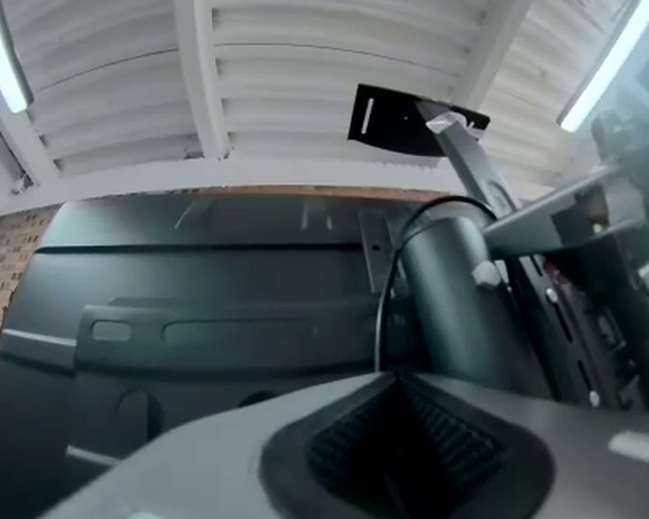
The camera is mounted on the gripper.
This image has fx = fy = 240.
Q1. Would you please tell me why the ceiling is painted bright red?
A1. The ceiling is actually white, not bright red.

Q2. What's the distance from my viewpoint to the dark pole at [460, 314] in millimetres?
A2. 104mm.

Q3. Measured from the camera, is the spot at pixel [537, 188] farther than the spot at pixel [420, 285]? (yes/no)
A3. Yes.

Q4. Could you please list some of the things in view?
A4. Tube lights, brickwork, a cable, a dark cylinder

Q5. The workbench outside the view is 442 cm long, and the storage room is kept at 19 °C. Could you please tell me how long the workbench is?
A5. The workbench is 442 cm long.

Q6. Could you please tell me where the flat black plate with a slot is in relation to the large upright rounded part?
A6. Above it

Q7. What's the depth of the spot at pixel [502, 81] in this frame in millimetres?
A7. 1025mm.

